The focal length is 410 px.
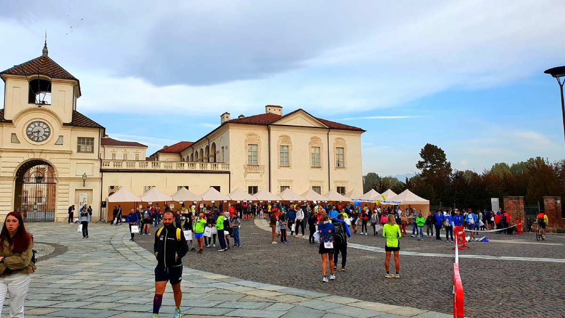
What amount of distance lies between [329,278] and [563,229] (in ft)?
75.6

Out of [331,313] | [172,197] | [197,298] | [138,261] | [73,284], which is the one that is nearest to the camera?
[331,313]

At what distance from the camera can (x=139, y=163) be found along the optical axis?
37.8 metres

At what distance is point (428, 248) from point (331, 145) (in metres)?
29.1

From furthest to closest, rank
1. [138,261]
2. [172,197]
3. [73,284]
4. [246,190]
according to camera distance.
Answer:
[246,190] → [172,197] → [138,261] → [73,284]

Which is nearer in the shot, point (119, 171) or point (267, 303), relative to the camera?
point (267, 303)

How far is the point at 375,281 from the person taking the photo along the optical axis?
9.71 metres

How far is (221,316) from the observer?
6.41 m

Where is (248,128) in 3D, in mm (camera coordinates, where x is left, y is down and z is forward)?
(3456, -3094, 42312)

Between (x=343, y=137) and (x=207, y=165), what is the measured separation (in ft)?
51.4

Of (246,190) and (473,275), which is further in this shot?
(246,190)

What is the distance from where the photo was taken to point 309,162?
145ft

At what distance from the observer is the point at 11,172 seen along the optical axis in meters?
32.0

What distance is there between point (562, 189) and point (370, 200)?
65.4 feet

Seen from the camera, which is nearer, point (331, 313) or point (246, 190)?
point (331, 313)

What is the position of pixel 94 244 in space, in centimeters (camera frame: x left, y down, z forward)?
(807, 368, 1772)

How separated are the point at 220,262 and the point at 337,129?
3421 centimetres

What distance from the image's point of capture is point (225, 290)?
27.9ft

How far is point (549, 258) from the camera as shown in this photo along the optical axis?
44.1 feet

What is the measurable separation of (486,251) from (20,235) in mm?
15527

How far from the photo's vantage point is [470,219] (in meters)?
24.4

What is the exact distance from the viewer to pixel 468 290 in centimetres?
838

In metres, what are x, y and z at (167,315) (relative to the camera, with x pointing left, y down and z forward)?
(1.85, 2.52, 6.65)
